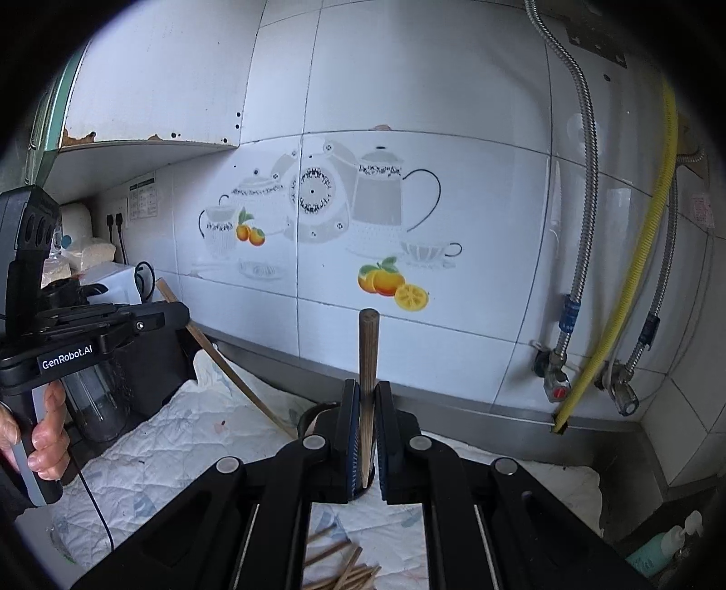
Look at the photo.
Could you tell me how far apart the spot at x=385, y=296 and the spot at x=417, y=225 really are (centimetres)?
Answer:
10.7
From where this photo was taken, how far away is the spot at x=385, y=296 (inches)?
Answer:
15.1
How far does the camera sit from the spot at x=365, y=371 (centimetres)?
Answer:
11.7
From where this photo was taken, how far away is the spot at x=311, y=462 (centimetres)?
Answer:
7.1
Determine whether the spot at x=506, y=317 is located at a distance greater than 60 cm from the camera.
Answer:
No.
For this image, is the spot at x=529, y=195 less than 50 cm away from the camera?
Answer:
Yes.
